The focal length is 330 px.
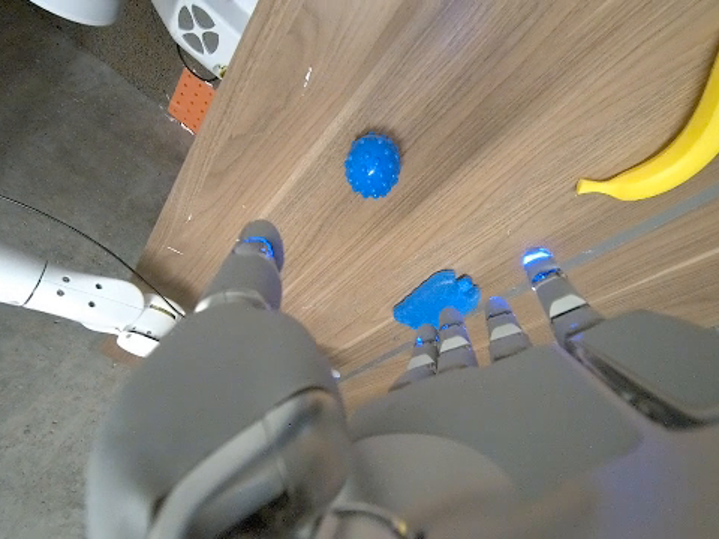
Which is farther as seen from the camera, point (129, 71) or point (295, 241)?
point (129, 71)

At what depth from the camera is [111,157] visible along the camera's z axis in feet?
3.762

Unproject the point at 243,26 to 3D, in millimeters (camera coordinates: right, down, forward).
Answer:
(-276, -532, 824)

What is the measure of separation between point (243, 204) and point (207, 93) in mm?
1090

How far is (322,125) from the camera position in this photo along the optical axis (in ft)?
1.239

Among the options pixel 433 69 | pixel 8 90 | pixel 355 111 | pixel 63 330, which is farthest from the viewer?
pixel 8 90

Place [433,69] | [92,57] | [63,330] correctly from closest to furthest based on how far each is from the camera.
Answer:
1. [433,69]
2. [63,330]
3. [92,57]

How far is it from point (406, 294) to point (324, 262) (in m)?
0.146

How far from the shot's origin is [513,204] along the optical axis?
413mm

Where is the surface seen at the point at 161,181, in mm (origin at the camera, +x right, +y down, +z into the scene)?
(-719, -289, 1234)

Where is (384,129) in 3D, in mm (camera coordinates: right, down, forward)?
(27, -140, 371)

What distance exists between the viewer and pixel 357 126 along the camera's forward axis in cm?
37.4

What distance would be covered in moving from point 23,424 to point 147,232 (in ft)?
1.889

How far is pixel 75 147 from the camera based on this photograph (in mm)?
1080

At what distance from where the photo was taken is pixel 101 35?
1230 mm

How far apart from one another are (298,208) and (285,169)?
0.055 m

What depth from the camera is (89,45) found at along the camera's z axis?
49.42 inches

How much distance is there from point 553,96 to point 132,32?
1.451 meters

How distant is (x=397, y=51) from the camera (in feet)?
1.051

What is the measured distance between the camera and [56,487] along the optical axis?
2.362 feet

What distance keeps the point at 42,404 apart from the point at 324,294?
73.7 centimetres

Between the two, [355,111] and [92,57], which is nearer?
[355,111]

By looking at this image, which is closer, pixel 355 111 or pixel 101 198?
pixel 355 111
